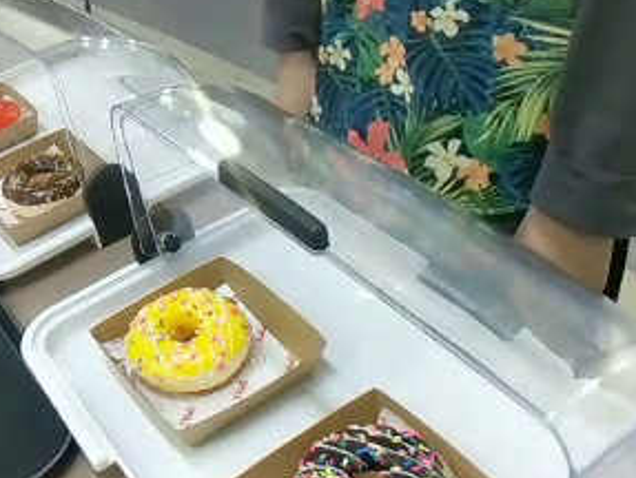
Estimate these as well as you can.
- the surface at 462,295 range from camera: 37.2 cm.
- the surface at 127,293 z-depth: 63.7 cm.
- the surface at 43,461 camera distance: 52.5 cm.
- nearer the camera, the surface at 357,339 or the surface at 493,430: The surface at 493,430.
- d(the surface at 357,339, the surface at 127,293): 19.5 cm.
- true distance the surface at 293,357 to the surface at 242,459: 8.3 cm.
